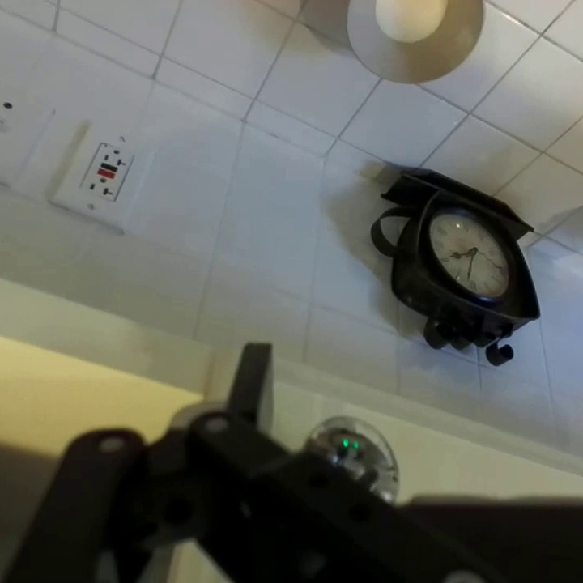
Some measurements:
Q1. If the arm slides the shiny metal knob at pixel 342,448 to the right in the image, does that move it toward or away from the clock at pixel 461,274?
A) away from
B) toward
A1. B) toward

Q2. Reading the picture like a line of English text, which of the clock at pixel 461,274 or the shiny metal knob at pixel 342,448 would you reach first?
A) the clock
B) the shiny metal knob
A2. B) the shiny metal knob

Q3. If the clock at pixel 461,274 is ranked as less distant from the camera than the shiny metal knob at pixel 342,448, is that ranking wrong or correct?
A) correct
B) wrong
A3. B) wrong

